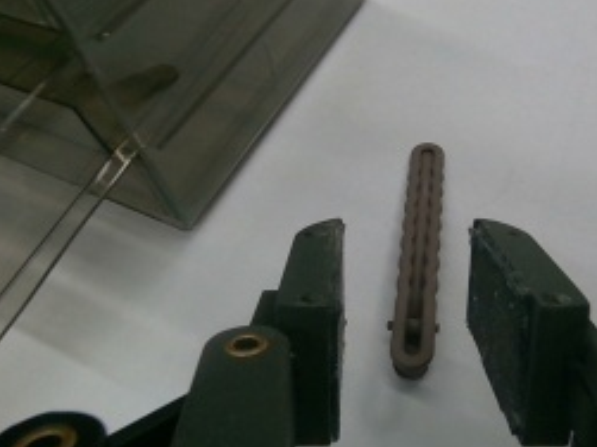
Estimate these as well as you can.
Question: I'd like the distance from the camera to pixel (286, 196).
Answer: 7 inches

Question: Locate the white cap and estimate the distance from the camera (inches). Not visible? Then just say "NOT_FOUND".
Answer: NOT_FOUND

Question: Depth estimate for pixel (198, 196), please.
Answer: 6 inches

